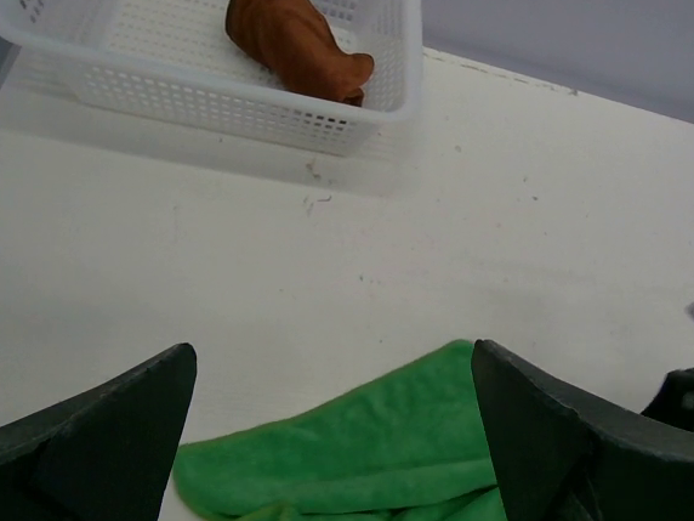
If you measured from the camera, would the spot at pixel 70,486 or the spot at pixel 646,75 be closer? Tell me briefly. I'd say the spot at pixel 70,486.
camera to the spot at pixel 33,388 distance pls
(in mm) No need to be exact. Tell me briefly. I'd estimate 350 mm.
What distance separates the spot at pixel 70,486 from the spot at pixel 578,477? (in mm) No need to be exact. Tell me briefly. I get 88 mm.
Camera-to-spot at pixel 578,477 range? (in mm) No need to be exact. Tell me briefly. I'd say 79 mm.
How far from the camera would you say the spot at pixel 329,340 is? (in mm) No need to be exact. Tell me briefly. 420 mm from the camera.
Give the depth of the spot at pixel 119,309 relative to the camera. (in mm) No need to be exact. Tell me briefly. Looks like 389 mm.
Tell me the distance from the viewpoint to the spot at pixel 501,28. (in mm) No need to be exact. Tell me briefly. The depth is 604 mm.
